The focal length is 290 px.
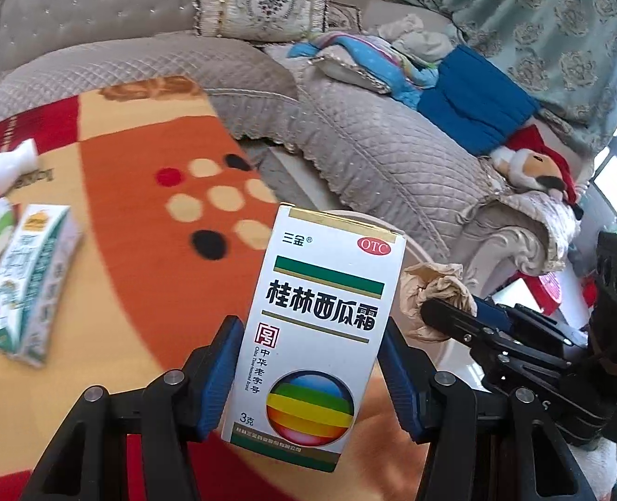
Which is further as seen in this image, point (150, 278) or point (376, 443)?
point (150, 278)

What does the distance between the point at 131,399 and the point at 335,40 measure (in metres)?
1.183

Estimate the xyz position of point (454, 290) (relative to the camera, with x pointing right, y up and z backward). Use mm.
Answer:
(97, -26, -174)

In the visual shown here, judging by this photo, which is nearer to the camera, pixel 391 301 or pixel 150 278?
pixel 391 301

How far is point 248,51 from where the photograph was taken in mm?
925

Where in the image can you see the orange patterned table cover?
[136,239]

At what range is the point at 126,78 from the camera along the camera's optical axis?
0.656 metres

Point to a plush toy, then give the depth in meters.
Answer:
(541, 169), 0.709 meters

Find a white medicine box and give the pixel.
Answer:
(318, 332)

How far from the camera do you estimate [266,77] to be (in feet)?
3.062

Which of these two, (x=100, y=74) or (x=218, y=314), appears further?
(x=100, y=74)

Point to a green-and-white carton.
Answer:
[29, 281]

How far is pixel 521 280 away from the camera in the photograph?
881 mm

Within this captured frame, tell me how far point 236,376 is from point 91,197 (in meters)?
0.232

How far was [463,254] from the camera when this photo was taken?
66.5 centimetres

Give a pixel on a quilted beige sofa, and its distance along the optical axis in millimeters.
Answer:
(383, 155), 782 millimeters

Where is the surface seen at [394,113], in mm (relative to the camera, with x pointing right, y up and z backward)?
(277, 441, -820)

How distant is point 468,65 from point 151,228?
1.236 meters

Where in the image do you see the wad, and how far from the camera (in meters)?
(429, 295), 0.176 meters

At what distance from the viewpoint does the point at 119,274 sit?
0.598 feet

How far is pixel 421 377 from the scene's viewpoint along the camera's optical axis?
0.258ft

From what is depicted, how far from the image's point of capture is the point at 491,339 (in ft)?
0.398

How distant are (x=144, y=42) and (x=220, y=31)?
14.44 inches
